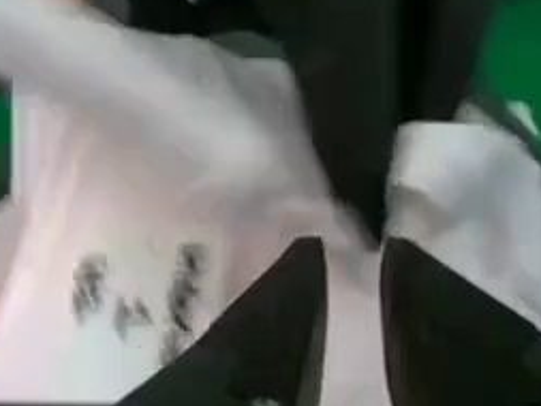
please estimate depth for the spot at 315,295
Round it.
9 centimeters.
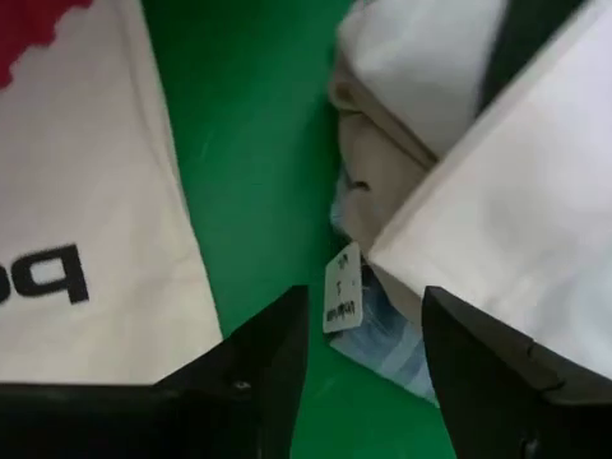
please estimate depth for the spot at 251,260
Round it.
21 centimeters.
